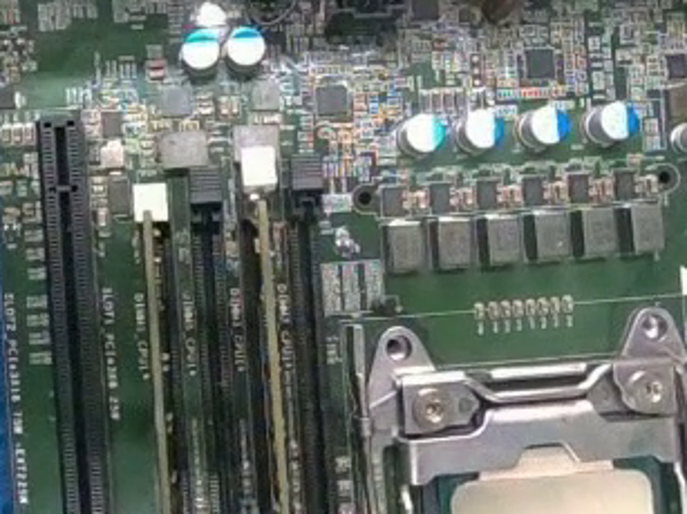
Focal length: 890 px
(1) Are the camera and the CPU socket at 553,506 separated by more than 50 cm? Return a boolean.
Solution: False
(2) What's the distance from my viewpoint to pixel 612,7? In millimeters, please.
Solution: Approximately 201 mm.
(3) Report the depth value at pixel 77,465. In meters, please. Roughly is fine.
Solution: Approximately 0.18 m.
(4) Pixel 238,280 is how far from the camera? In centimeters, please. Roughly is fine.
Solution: Approximately 19 cm.
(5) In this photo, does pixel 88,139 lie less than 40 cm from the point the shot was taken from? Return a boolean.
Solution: True
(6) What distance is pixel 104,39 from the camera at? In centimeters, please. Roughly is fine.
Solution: Approximately 18 cm.
